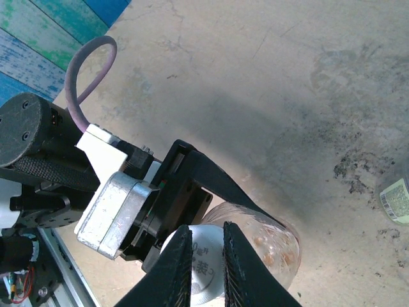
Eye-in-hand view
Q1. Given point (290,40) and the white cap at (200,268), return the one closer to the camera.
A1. The white cap at (200,268).

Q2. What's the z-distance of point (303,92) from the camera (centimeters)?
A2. 37.1 centimeters.

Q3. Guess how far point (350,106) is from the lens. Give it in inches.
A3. 13.4 inches.

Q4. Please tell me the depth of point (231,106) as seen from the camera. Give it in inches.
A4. 16.2 inches.

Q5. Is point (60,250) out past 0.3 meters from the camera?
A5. Yep.

